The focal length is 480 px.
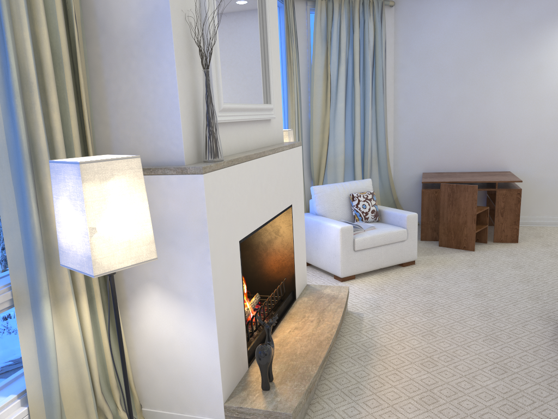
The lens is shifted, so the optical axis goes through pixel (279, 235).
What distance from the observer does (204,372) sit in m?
1.95

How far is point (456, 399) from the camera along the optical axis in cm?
221

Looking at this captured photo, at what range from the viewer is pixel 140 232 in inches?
56.3

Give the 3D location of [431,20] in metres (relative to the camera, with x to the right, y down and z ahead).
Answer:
(1.60, -2.25, 5.06)

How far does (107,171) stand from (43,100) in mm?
440

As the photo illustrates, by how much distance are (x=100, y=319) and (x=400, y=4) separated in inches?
186

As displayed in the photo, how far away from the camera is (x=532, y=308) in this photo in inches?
124

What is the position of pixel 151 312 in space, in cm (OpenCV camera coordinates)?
(-51, 31, 195)

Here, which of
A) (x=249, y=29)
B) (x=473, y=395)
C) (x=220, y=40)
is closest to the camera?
(x=220, y=40)

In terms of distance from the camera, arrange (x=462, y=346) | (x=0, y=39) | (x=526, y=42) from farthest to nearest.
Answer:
1. (x=526, y=42)
2. (x=462, y=346)
3. (x=0, y=39)

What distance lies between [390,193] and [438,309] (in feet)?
7.94

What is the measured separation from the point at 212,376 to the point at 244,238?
60cm

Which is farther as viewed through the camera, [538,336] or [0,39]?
[538,336]

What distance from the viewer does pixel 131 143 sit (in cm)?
186

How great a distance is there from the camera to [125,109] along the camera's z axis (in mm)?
1830

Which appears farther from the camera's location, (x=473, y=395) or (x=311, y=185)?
(x=311, y=185)

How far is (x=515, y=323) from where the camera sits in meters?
2.94

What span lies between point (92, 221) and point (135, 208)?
0.14 m

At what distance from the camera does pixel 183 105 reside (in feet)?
5.89

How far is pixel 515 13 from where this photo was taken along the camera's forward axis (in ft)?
15.9

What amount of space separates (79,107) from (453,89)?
14.6 ft

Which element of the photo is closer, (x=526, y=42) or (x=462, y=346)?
(x=462, y=346)

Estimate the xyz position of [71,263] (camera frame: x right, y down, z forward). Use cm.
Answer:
(-61, 8, 141)
